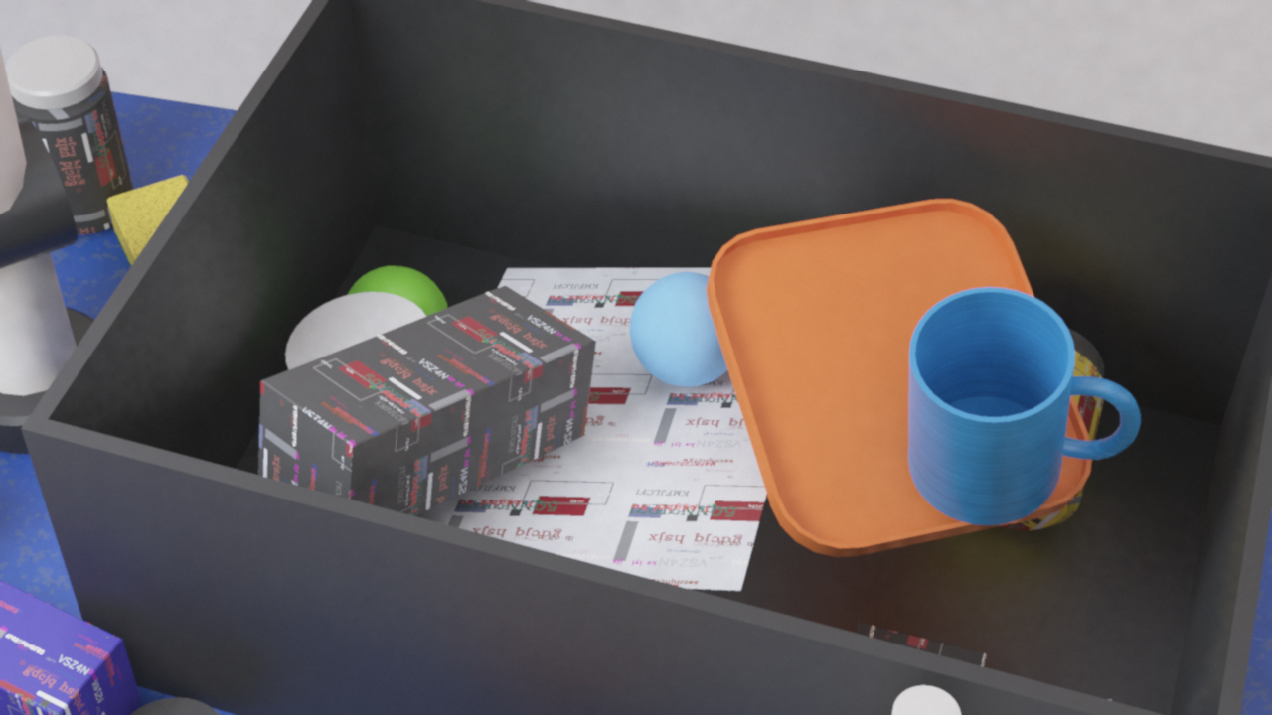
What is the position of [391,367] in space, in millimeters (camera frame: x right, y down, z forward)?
(-131, 6, 1130)

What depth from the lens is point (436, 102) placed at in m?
1.359

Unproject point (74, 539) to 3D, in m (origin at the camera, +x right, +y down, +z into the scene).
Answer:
(-0.297, 0.096, 1.116)

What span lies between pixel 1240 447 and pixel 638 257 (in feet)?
1.393

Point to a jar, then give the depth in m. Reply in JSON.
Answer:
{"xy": [73, 122], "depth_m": 1.379}

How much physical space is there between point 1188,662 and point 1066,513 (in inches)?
5.01

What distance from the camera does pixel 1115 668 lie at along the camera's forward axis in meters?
1.222

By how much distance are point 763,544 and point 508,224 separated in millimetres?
296

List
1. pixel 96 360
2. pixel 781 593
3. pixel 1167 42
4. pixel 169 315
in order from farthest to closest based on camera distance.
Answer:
pixel 1167 42, pixel 781 593, pixel 169 315, pixel 96 360

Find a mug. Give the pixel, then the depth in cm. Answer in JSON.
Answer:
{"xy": [998, 376], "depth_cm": 115.6}

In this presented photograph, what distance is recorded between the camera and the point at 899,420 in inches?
46.18

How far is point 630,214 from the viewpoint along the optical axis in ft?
4.518

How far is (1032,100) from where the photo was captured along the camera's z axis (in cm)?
264.8

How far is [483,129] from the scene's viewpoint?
4.471ft

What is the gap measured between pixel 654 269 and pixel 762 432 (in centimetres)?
21.6

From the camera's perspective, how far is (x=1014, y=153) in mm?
1240

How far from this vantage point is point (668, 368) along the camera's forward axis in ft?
3.952

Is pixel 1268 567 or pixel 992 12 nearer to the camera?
pixel 1268 567

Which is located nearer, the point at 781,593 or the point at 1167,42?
the point at 781,593
